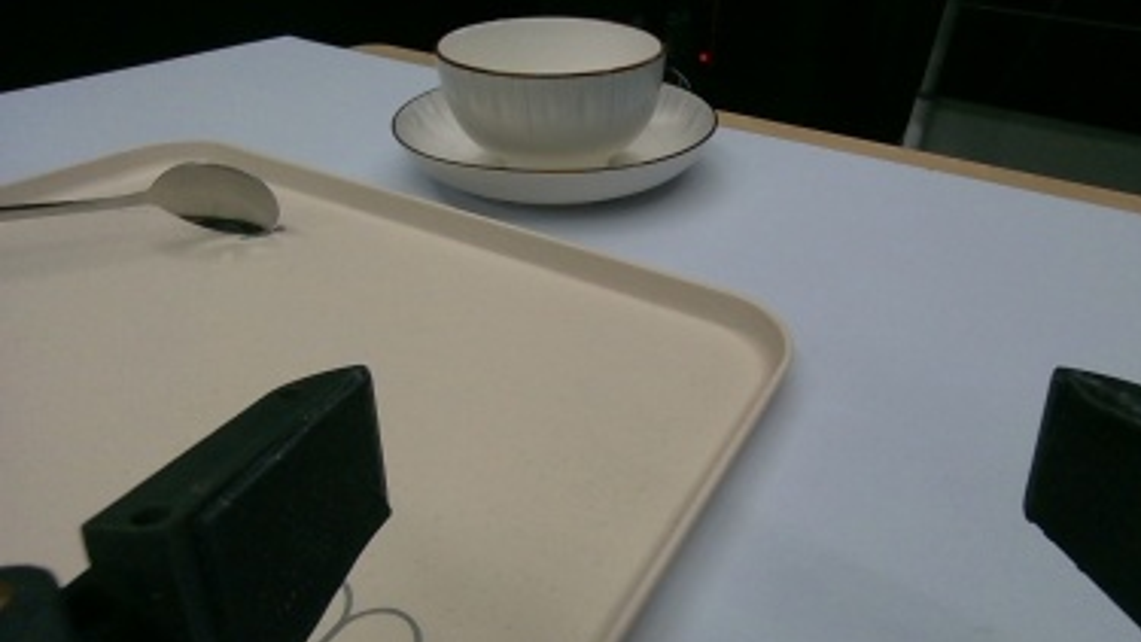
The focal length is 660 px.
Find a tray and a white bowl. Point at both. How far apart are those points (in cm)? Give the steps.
Tray: pixel (576, 369), depth ≈ 23.5 cm
White bowl: pixel (552, 80), depth ≈ 28.9 cm
Offset across the image ≈ 12.7 cm
Depth offset = 28.9 − 23.5 = 5.4 cm
Distance = √(offset across the image² + depth offset²) = √(12.7² + 5.4²) = 13.8 cm
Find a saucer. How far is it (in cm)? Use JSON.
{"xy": [680, 114], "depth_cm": 38.5}
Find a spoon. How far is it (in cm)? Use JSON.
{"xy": [211, 196], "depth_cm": 30.1}
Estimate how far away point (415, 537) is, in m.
0.177
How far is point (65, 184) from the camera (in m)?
0.337
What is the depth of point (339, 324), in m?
0.253
